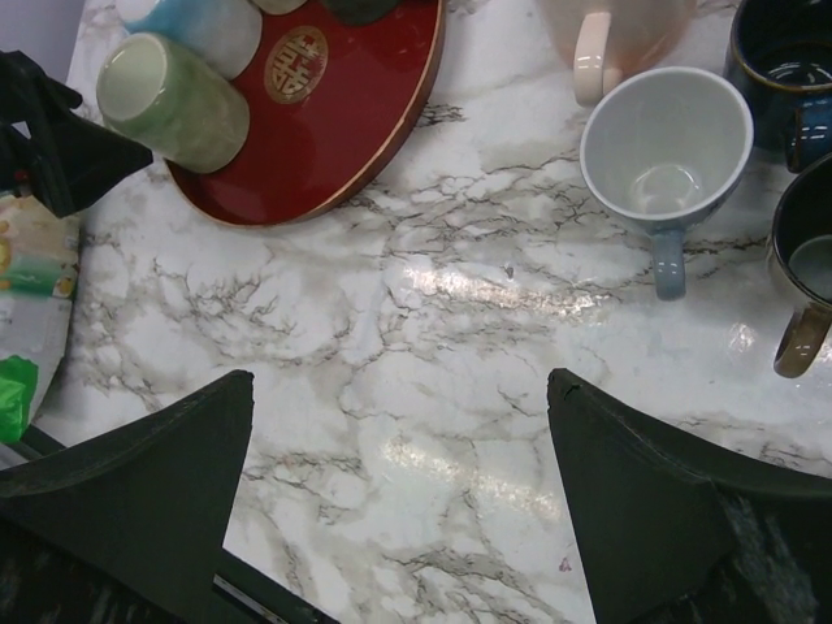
From the camera's view, is it untrue that the pale pink ceramic mug at (611, 39) is not to the left of the navy mug at (778, 64)? -> yes
From the camera's view, a person staring at the navy mug at (778, 64) hears 'look at the green mug at (163, 98)'. Which way do they turn, right or left? -> left
If you cut the photo vertically between the pale pink ceramic mug at (611, 39) and the green mug at (163, 98), would the green mug at (163, 98) be on the left-hand piece? -> yes
